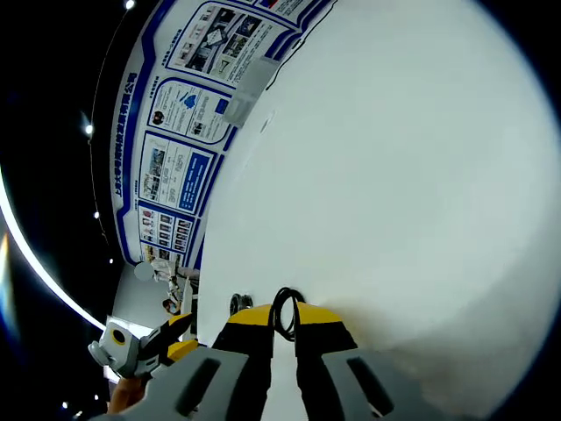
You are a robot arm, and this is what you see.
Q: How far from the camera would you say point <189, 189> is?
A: 2.42 m
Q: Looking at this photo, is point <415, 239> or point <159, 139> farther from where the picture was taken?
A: Point <159, 139>
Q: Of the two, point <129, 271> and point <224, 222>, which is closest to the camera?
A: Point <224, 222>
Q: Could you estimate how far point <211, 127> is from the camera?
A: 1.90 m
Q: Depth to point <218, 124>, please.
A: 1.89 m
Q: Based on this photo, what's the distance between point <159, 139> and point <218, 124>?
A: 0.80 m
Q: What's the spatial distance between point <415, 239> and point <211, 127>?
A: 2.31 m
